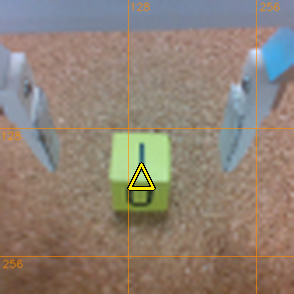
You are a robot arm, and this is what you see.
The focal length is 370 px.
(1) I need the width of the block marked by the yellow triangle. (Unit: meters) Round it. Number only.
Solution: 0.03
